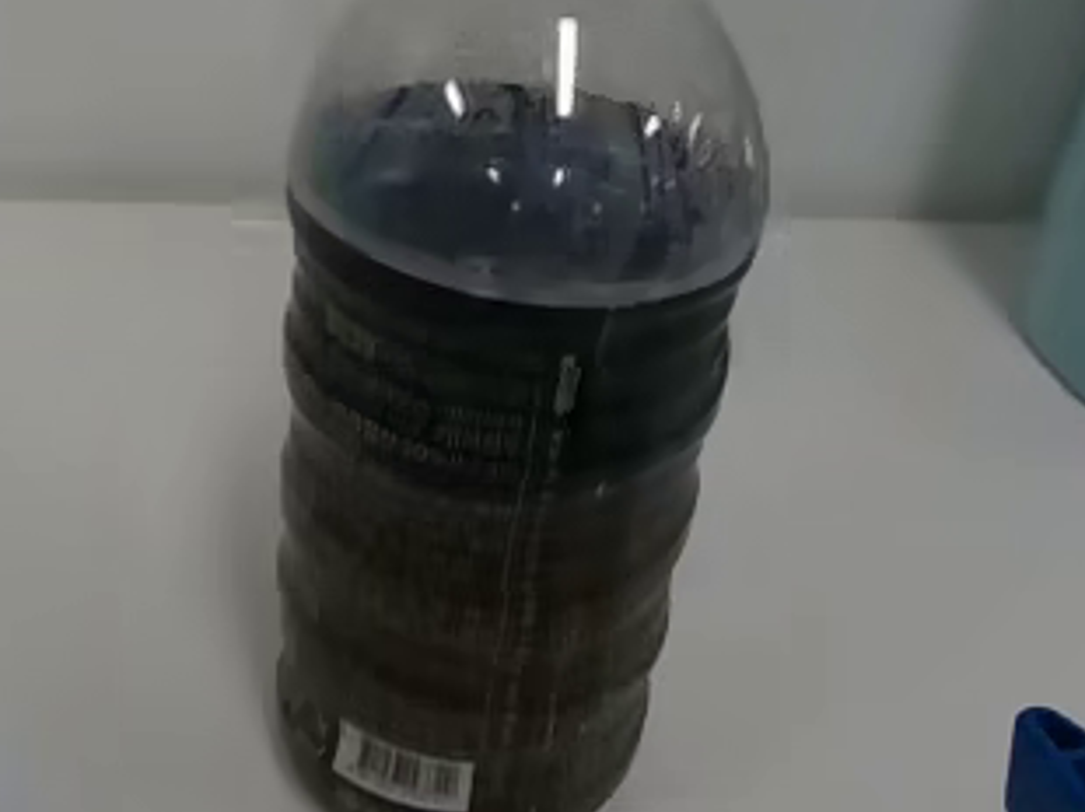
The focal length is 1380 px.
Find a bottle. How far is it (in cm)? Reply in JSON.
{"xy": [526, 215], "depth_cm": 17.1}
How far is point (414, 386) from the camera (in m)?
0.18
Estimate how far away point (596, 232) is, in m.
0.17
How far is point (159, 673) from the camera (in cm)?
26.9
